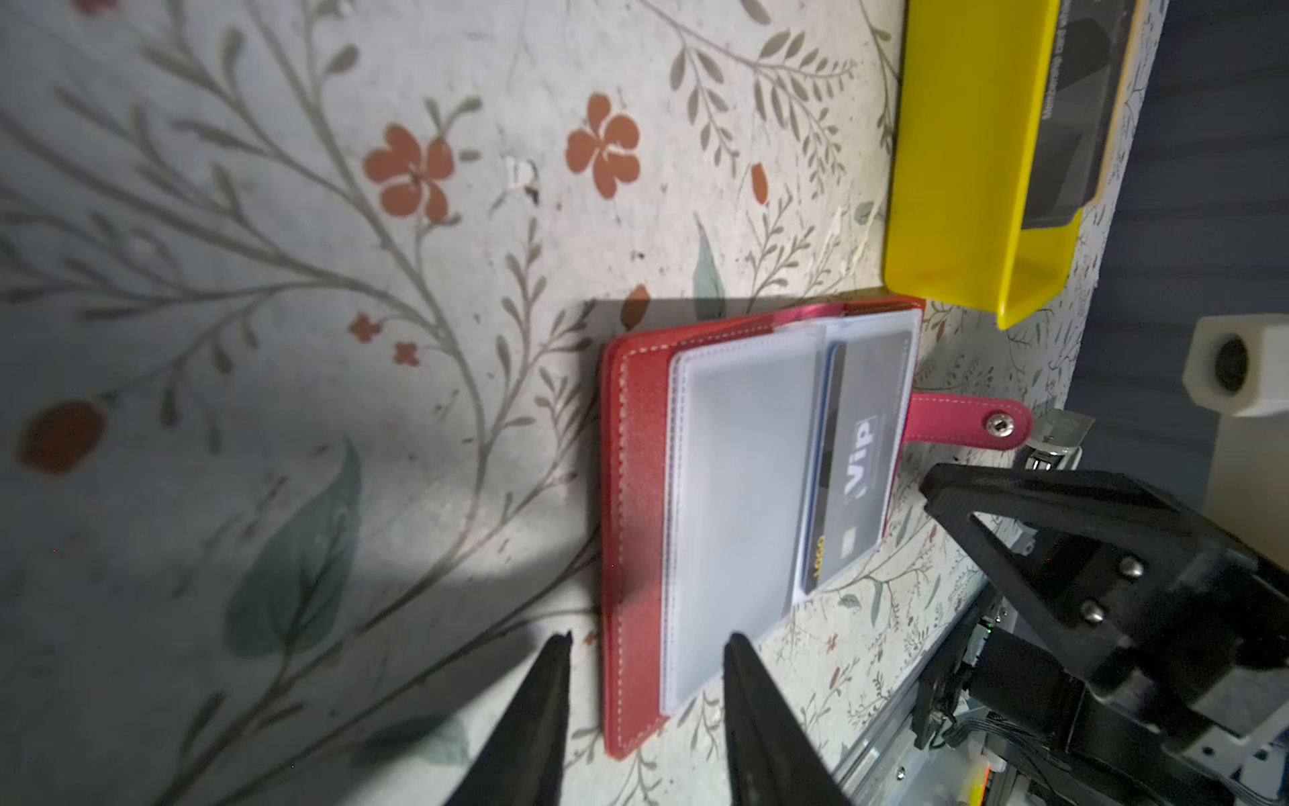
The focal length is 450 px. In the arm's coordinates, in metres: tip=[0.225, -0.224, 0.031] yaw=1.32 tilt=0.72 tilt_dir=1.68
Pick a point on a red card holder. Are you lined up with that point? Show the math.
Red card holder: at (946, 418)
Going straight down, the gripper lands at: (607, 633)
Offset right in the image ≈ 0.174 m
Offset up in the image ≈ 0.020 m
Image right, in the arm's axes = (cos(yaw), sin(yaw)) = (cos(1.32), sin(1.32)) = (0.248, 0.969)
Image up, in the arm's axes = (-sin(yaw), cos(yaw)) = (-0.969, 0.248)
Move = offset right · image right + offset up · image up = 0.174 · (0.248, 0.969) + 0.020 · (-0.969, 0.248) = (0.024, 0.174) m
New position = tip + move = (0.225, -0.224) + (0.024, 0.174) = (0.249, -0.050) m
Distance to move = √(0.024² + 0.174²) = 0.176 m
Lined up (within 0.02 m)? 0.176 ≥ 0.02, so no
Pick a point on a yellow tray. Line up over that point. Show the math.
Yellow tray: at (964, 256)
Going straight down, the gripper lands at: (607, 633)
Offset right in the image ≈ 0.121 m
Offset up in the image ≈ 0.080 m
Image right, in the arm's axes = (cos(yaw), sin(yaw)) = (cos(1.32), sin(1.32)) = (0.248, 0.969)
Image up, in the arm's axes = (-sin(yaw), cos(yaw)) = (-0.969, 0.248)
Move = offset right · image right + offset up · image up = 0.121 · (0.248, 0.969) + 0.080 · (-0.969, 0.248) = (-0.048, 0.137) m
New position = tip + move = (0.225, -0.224) + (-0.048, 0.137) = (0.177, -0.087) m
Distance to move = √((-0.048)² + 0.137²) = 0.145 m
Already lined up (within 0.02 m)? 0.145 ≥ 0.02, so no
